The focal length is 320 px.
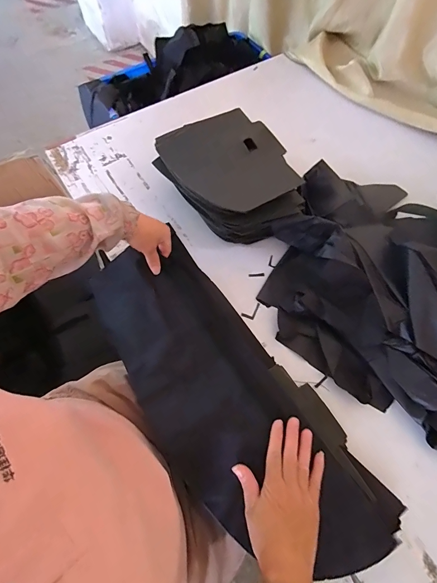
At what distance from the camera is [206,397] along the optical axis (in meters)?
0.492

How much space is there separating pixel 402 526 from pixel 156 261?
52.8 centimetres

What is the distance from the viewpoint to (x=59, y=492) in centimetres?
25.0

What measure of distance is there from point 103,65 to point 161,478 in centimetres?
229.7

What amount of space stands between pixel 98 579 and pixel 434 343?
49.3cm

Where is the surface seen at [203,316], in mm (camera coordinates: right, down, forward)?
(-24, 42, 538)

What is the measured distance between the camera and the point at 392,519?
42.6 centimetres

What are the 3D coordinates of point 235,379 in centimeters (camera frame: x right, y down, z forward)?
(2.6, 13.6, 49.6)

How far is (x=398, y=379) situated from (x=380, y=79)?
29.65 inches

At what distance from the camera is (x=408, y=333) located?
48.1 cm

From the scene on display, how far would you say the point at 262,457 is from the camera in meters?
0.442

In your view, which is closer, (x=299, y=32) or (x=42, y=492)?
(x=42, y=492)

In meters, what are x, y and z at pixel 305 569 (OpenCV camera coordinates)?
(0.094, 0.298, 0.351)

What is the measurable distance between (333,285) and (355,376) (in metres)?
0.148

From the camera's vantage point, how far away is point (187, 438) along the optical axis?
0.473m

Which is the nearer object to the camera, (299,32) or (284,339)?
(284,339)

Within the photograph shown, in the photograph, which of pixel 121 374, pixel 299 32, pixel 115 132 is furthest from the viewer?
pixel 299 32

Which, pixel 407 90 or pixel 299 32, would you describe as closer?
pixel 407 90

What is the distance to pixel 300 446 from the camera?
443 millimetres

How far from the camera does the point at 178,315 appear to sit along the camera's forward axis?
0.548 meters

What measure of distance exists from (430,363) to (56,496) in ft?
1.643

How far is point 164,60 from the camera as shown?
0.980m

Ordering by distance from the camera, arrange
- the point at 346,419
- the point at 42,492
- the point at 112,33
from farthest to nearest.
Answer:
the point at 112,33 > the point at 346,419 > the point at 42,492
